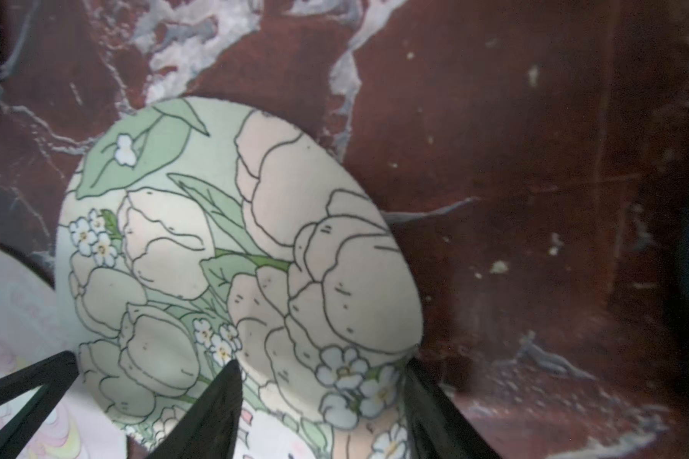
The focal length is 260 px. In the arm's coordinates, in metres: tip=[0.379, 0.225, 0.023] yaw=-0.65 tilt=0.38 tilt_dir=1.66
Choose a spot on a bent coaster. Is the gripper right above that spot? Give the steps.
Bent coaster: at (227, 252)
Spot straight below the gripper: (320, 372)
Gap right in the image ~ -0.033 m
Gap up in the image ~ 0.042 m
Image right, in the arm's axes = (cos(yaw), sin(yaw)) = (cos(-0.65), sin(-0.65)) = (0.796, -0.605)
Image up, in the arm's axes = (-sin(yaw), cos(yaw)) = (0.605, 0.796)
Move = gap right * image right + gap up * image up = -0.033 * (0.796, -0.605) + 0.042 * (0.605, 0.796) = (-0.001, 0.053) m
New position = tip + move = (0.379, 0.225) + (-0.001, 0.053) = (0.378, 0.278) m
Length of the move = sqrt((-0.001)**2 + 0.053**2) = 0.053 m
Lined up (within 0.02 m)? 0.053 >= 0.02, so no
